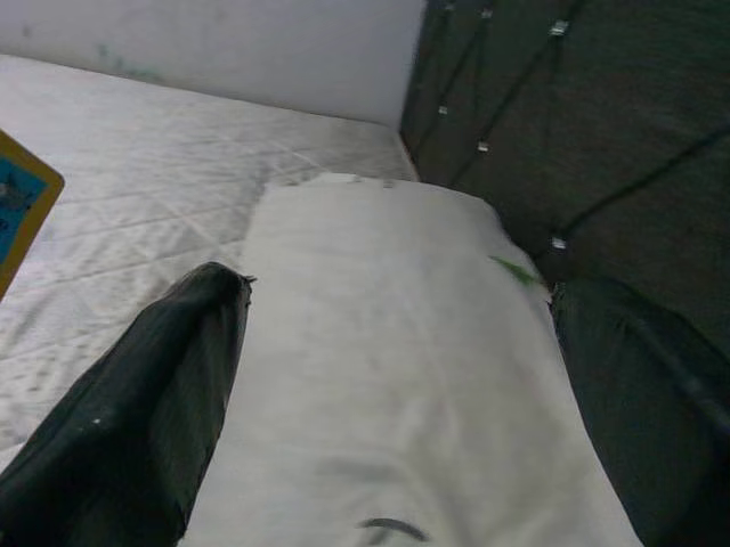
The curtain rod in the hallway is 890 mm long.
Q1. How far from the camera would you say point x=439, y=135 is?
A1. Maybe 37.6 in.

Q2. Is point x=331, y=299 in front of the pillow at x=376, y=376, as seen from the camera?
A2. no

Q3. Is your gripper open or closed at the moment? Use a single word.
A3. Open

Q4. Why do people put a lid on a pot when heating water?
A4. A lid traps heat and steam, so the water boils sooner.

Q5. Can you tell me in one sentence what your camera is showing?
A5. A white pillow lies on a pale quilted mattress beside a dark padded panel, with two dark gripper fingers in the foreground and the corner of a yellow and blue item at the left edge.

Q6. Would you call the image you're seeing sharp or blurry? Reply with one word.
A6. Blurry

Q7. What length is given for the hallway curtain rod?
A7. The hallway curtain rod is 890 mm long.

